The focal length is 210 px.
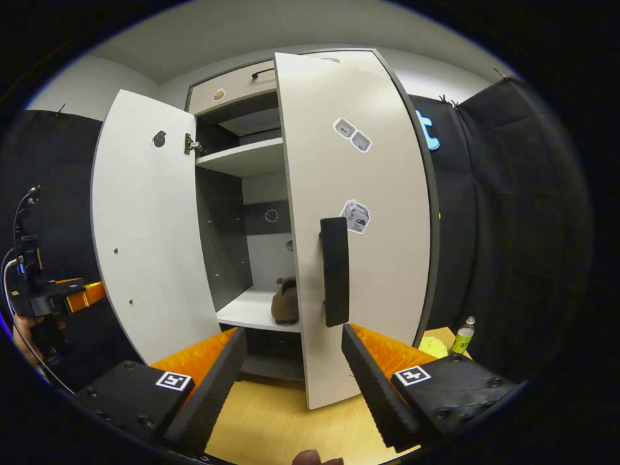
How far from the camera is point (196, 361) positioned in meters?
0.079

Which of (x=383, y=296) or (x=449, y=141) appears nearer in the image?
(x=383, y=296)

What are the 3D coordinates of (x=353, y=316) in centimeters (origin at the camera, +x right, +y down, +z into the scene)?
(8.1, 16.7, 33.5)

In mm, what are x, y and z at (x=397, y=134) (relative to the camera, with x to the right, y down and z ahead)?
(164, -200, 314)

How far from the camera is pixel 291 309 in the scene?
1.453ft

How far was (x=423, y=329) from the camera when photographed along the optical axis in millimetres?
362

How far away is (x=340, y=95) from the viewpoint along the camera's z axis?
0.294 meters

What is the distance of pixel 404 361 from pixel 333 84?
43.7 centimetres

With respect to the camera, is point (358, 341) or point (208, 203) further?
point (208, 203)

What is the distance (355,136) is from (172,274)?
1.466ft

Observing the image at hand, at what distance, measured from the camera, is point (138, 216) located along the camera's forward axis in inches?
10.37

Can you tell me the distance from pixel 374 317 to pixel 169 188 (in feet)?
1.609

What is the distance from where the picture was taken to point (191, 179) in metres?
0.407

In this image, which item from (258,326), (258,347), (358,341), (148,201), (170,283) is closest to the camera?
(358,341)

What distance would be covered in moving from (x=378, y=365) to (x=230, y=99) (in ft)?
1.832

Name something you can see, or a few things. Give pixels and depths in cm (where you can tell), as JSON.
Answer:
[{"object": "green bottle", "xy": [461, 335]}, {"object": "white shoe cabinet", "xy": [234, 91], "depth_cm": 36.0}]

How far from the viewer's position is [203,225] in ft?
1.535

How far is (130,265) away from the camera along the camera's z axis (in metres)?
0.239
